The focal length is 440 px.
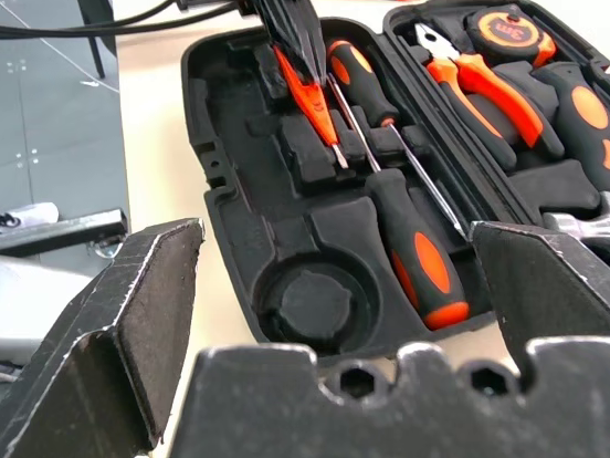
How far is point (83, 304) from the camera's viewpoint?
61 millimetres

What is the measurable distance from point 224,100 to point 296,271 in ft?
0.48

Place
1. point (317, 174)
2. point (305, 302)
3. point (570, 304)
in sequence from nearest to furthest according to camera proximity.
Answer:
point (570, 304), point (305, 302), point (317, 174)

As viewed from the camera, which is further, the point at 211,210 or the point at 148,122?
the point at 148,122

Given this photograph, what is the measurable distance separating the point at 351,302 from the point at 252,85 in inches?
7.01

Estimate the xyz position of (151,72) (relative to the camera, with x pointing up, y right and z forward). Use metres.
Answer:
(0.116, -0.113, 0.323)

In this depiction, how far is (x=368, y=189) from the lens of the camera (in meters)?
0.24

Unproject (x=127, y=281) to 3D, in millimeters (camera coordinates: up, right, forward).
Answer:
(-8, -26, 64)

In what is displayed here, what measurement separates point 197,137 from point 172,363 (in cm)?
18.6

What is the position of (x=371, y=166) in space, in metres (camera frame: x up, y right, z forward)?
(0.036, 0.039, 0.253)

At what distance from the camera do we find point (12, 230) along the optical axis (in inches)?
40.37

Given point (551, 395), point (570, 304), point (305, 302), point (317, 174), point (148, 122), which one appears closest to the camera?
point (551, 395)

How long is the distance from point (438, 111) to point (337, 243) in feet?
0.38

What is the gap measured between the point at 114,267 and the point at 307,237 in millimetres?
161

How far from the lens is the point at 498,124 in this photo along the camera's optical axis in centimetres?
27.3

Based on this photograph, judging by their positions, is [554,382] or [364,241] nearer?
[554,382]

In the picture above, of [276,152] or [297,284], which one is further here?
[276,152]

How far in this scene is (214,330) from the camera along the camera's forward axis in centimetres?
21.3

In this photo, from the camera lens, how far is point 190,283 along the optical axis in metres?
0.10

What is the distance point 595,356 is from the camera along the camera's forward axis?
0.166ft

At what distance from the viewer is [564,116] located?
10.62 inches

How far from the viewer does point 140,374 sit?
0.06m

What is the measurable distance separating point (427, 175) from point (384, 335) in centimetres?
10.4
